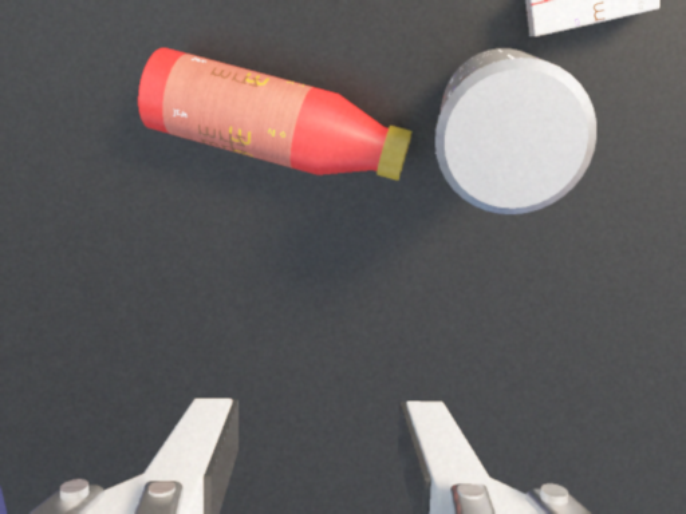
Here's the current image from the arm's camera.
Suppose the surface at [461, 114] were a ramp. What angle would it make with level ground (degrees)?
0
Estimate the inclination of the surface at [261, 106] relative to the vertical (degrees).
64
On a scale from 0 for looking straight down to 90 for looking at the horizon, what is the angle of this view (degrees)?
23
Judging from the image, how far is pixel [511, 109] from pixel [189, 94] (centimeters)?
18.8
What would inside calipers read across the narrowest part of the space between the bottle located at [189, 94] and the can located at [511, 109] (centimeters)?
1.8
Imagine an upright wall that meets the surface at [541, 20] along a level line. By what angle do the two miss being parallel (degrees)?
89
